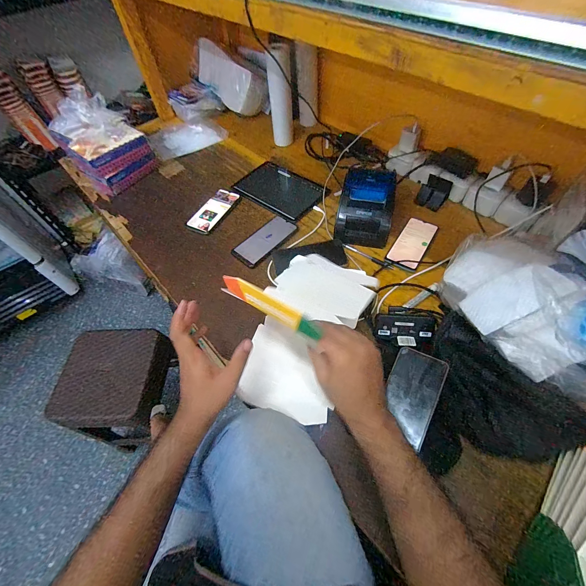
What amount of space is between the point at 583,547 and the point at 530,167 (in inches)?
25.46

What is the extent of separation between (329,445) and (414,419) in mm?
140

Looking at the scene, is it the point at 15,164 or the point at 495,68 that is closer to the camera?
the point at 495,68

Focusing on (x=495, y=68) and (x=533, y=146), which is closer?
(x=495, y=68)

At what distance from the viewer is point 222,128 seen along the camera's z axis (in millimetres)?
987

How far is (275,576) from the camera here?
12.45 inches

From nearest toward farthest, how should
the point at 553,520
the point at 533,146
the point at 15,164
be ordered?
1. the point at 553,520
2. the point at 533,146
3. the point at 15,164

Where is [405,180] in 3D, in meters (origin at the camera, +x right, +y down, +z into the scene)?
(0.292, -0.294, 0.727)

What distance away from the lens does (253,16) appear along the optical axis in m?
0.474

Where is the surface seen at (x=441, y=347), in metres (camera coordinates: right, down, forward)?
(0.254, 0.094, 0.477)

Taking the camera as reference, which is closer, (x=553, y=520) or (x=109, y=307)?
(x=553, y=520)

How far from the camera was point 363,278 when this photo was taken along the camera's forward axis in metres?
0.570

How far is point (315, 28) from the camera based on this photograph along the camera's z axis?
415 millimetres

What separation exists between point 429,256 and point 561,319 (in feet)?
0.941

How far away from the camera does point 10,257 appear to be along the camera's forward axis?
4.479 ft

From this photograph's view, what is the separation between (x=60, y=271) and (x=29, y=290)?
0.162 m

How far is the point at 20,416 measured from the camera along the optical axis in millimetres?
1271

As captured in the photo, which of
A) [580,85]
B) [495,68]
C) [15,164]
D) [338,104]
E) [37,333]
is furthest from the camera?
[37,333]

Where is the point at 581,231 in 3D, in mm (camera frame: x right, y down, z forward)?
(437, -93, 422)

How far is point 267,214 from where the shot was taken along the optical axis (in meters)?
0.742

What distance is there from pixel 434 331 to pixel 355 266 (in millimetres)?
221

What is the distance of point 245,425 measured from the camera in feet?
1.308

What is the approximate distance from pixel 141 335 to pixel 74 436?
0.722 m
